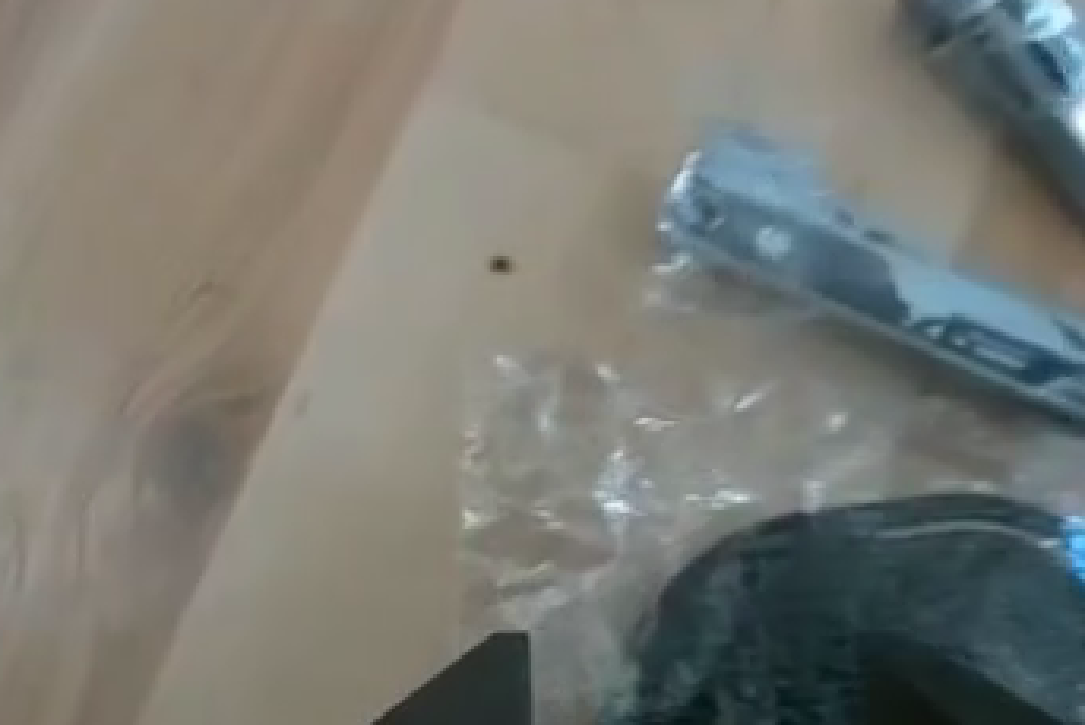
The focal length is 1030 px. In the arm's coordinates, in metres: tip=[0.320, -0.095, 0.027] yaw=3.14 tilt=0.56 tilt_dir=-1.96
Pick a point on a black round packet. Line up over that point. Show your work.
Black round packet: at (757, 720)
Where the gripper would land: (628, 677)
Gap right in the image ≈ 0.018 m
Gap up in the image ≈ -0.007 m
Image right, in the arm's axes = (cos(yaw), sin(yaw)) = (cos(3.14), sin(3.14)) = (-1.000, 0.002)
Image up, in the arm's axes = (-sin(yaw), cos(yaw)) = (-0.002, -1.000)
Move = gap right × image right + gap up × image up = 0.018 × (-1.000, 0.002) + (-0.007) × (-0.002, -1.000) = (-0.018, 0.007) m
Goal = tip + move = (0.320, -0.095) + (-0.018, 0.007) = (0.302, -0.088) m
Length of the move = √((-0.018)² + 0.007²) = 0.019 m
Lined up to begin with (within 0.02 m)? 0.019 < 0.02, so yes
